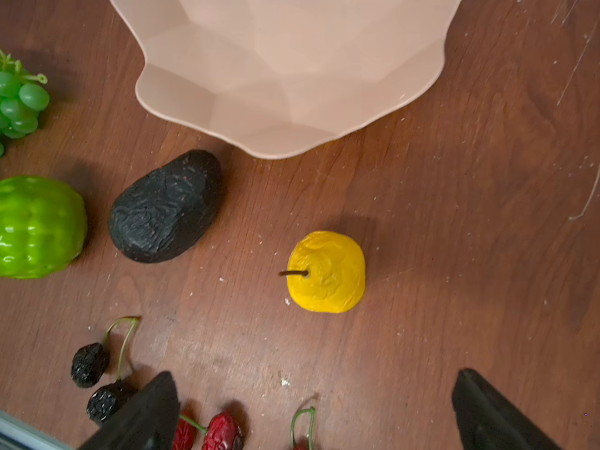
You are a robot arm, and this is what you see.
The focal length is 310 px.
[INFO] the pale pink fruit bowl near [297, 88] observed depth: 24.4 cm
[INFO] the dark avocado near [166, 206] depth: 21.2 cm
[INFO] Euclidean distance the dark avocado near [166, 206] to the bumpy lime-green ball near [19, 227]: 10.8 cm
